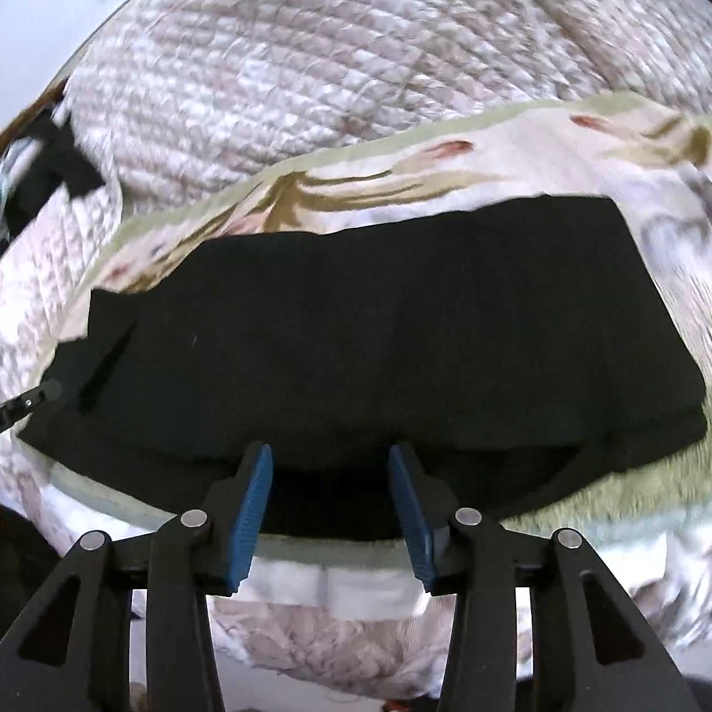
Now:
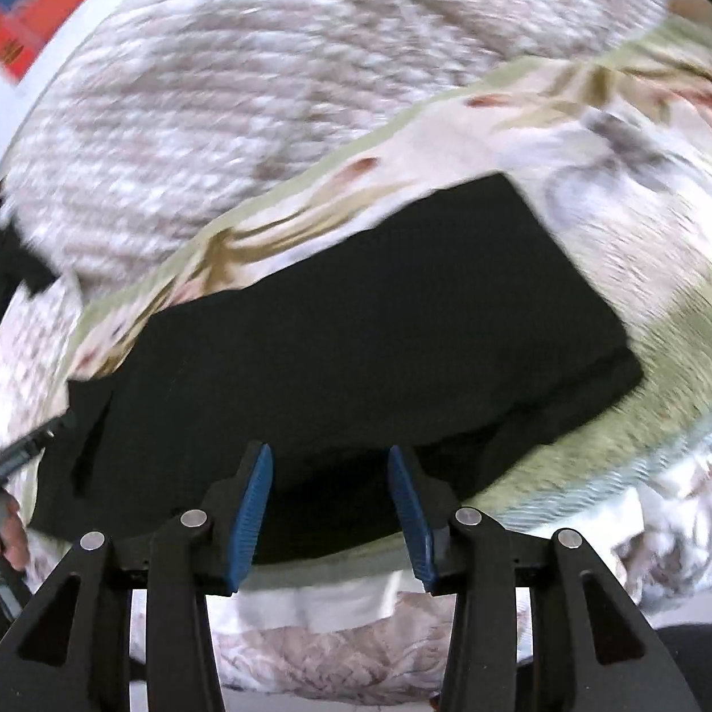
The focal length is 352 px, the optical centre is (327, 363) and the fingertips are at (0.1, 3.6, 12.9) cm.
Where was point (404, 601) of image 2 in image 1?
[435, 601]
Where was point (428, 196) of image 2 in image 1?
[533, 196]
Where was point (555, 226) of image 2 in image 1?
[649, 267]
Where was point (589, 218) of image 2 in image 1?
[679, 270]
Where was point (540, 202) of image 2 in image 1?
[639, 239]
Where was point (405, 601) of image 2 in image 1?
[437, 602]
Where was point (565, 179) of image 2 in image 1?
[660, 225]
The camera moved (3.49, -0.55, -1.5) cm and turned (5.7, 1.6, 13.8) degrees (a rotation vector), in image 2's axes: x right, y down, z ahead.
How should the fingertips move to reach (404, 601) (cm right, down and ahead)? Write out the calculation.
Same point in image 1: (435, 601)
Lens distortion: too large to triangulate
Depth ≈ 13.0 cm
Right of the camera ≈ 3.5 cm
Down from the camera ≈ 10.8 cm
From the fingertips = (right, down, depth) − fingertips = (3.5, 10.8, 13.0) − (0.1, 3.6, 12.9) = (3.4, 7.2, 0.1) cm
Would the fingertips close on that exact spot? no
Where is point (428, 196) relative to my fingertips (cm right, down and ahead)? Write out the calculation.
Same point in image 1: (533, 196)
Lens distortion: too large to triangulate
Depth ≈ 20.0 cm
Right of the camera ≈ 6.5 cm
Down from the camera ≈ -10.7 cm
From the fingertips = (right, down, depth) − fingertips = (6.5, -10.7, 20.0) − (0.1, 3.6, 12.9) = (6.4, -14.3, 7.1) cm
Would the fingertips close on that exact spot? no
